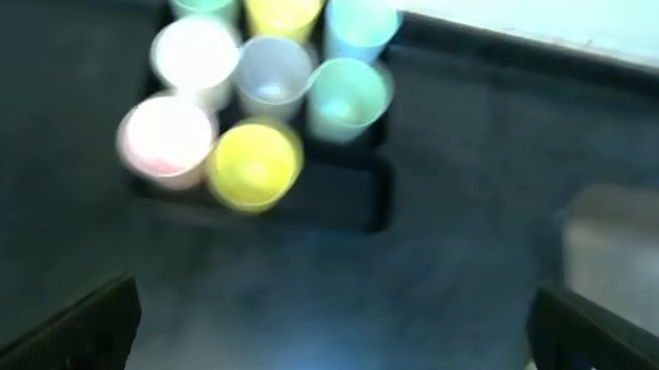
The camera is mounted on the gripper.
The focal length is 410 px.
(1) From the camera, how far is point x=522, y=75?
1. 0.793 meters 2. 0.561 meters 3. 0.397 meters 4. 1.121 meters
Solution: 2
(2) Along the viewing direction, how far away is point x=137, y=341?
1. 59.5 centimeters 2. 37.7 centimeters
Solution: 2
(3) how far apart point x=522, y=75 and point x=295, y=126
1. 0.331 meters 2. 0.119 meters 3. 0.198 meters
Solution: 1
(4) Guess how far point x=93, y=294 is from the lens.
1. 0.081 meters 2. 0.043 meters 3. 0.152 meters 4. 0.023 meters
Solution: 1
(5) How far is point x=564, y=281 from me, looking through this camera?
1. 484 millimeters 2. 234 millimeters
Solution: 1
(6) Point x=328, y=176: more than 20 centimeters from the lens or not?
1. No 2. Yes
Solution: 2
